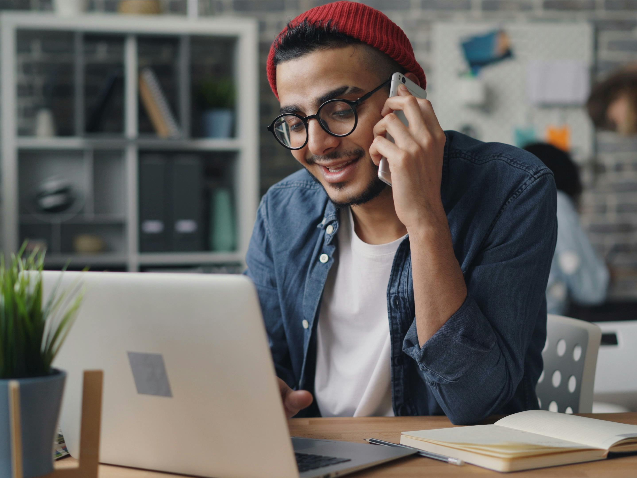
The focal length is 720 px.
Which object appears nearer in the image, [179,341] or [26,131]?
[179,341]

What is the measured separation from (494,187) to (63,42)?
277 centimetres

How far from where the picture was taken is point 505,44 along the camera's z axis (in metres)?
3.70

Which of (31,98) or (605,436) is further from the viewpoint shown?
(31,98)

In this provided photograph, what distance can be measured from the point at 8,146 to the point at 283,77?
2211 mm

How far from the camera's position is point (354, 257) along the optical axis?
4.46ft

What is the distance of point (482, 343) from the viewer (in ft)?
3.43

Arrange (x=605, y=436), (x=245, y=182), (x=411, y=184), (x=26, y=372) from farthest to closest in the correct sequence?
(x=245, y=182) > (x=411, y=184) > (x=605, y=436) > (x=26, y=372)

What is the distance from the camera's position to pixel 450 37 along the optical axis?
3.71 meters

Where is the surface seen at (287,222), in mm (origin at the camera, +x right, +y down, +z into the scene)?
(-61, -32, 1450)

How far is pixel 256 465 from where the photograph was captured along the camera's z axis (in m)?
0.76

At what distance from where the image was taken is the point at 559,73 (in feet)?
12.2

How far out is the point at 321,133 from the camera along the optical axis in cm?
125

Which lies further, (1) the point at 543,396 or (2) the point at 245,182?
(2) the point at 245,182

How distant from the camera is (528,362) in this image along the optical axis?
1245 mm

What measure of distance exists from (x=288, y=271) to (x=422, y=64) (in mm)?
2627

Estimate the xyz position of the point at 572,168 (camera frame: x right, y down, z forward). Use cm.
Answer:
(95, -26, 267)

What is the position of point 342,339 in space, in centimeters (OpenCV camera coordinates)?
(5, 19, 135)

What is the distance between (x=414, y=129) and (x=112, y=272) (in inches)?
22.5

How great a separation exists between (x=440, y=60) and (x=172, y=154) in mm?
1460

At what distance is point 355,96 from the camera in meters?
1.25

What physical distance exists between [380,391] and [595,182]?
2.90 m

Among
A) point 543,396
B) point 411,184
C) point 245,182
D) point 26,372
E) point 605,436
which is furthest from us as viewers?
point 245,182
